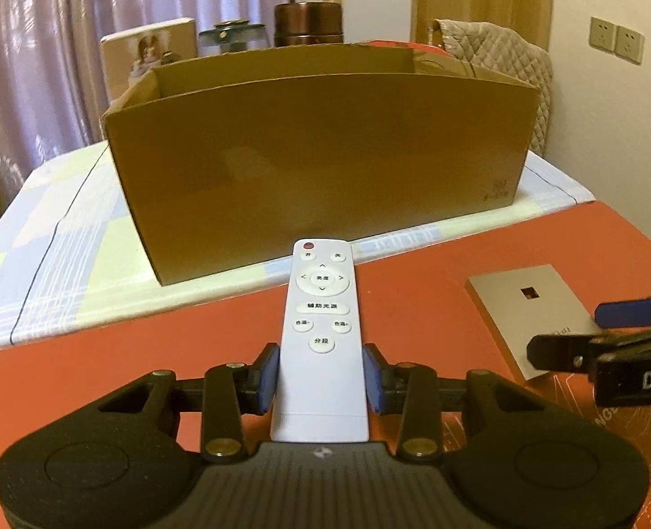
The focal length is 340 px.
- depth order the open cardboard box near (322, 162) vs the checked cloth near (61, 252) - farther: The checked cloth.
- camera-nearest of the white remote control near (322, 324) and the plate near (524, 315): The white remote control.
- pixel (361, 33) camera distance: 0.715 meters.
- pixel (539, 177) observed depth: 0.362 meters.
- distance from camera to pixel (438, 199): 0.259 meters.
